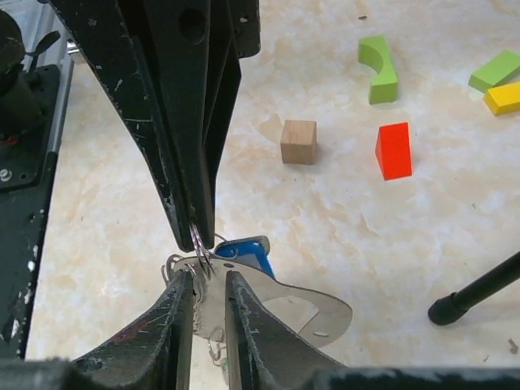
Query: Tallying items from right to left across the image, does the yellow block at (519, 95) get tallied before the wooden cube at (299, 142)?
Result: yes
Query: After a quarter turn counterclockwise, is the wooden cube at (299, 142) above or below the red block at (393, 150)?
Result: below
Query: Suppose the camera were aimed squarely at the yellow block at (519, 95). Which way, right or left, should it pan to center the red block at (393, 150)?
Result: left
Query: Would a small pan to the right move the green block at (505, 65) closer to the edge of the picture?
Result: no
Query: If y coordinates were measured upward from the bottom edge of the photo, which of the green block at (505, 65) or the wooden cube at (299, 142) would have the larger y?
Result: the green block
Query: With the gripper at the image centre, which of its sides is more likely to bump the green block at (505, 65), right or left?
Result: right
